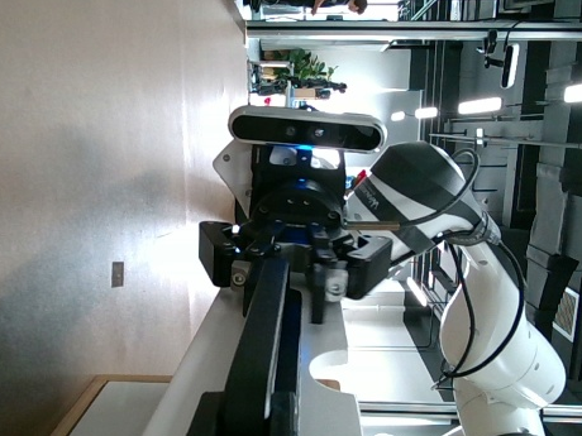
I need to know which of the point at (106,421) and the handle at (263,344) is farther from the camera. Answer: point at (106,421)
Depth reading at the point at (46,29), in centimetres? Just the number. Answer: 33.2
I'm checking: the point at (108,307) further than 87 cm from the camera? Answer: Nope
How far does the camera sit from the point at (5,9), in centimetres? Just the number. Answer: 28.7
